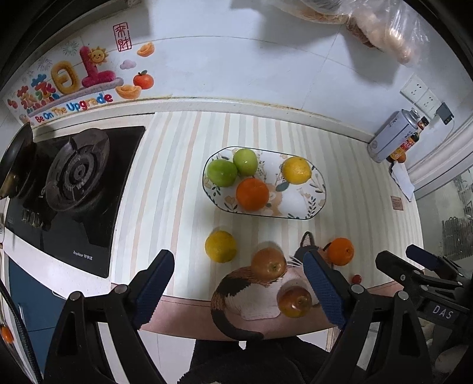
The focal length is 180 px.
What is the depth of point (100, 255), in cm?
30.2
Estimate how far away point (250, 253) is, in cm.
35.0
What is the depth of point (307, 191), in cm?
40.4
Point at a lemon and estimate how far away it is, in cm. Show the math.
Location: (220, 244)
Endpoints: (213, 232), (228, 261)
Size in the image = sqrt((228 - 213)^2 + (261 - 232)^2) = 33 px
Real size: about 5.7 cm
Distance from the camera = focal length * real size / size in the image = 180 * 5.7 / 33 = 31.1 cm
